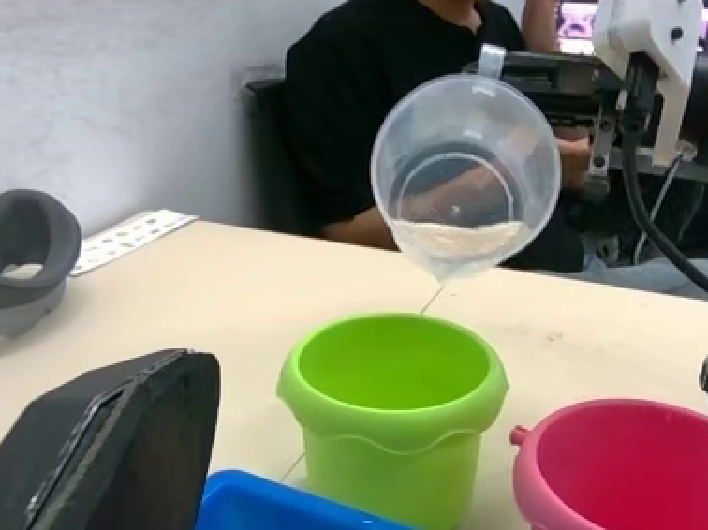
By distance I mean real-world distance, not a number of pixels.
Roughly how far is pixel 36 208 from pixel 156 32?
26.0 cm

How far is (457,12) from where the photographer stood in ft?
3.35

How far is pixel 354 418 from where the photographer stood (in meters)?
0.35

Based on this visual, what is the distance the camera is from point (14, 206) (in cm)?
74.0

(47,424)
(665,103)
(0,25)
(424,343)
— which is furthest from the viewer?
(0,25)

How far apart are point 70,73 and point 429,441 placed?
0.62 metres

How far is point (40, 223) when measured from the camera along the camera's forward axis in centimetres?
74.8

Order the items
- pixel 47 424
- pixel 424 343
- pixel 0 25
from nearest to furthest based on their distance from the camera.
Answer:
1. pixel 47 424
2. pixel 424 343
3. pixel 0 25

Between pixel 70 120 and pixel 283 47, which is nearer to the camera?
pixel 70 120

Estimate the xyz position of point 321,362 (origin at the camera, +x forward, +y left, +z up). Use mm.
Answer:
(434, 20, -58)

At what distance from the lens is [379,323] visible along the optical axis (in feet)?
1.49

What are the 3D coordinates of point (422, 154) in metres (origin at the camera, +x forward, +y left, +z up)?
(0.408, -0.037, 0.060)

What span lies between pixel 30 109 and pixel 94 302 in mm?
200

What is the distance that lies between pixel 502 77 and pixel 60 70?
0.55 meters

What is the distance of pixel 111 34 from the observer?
32.99 inches

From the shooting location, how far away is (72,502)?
0.206 ft

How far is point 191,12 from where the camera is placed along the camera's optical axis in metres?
0.91

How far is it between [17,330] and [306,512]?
0.47m

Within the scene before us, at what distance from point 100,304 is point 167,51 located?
32.3 cm

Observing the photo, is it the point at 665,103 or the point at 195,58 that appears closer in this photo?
the point at 665,103

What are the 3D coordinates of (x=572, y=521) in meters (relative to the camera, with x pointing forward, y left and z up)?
(0.280, -0.087, -0.103)

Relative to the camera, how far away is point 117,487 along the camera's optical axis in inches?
2.64

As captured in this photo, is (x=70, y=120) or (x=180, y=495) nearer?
(x=180, y=495)
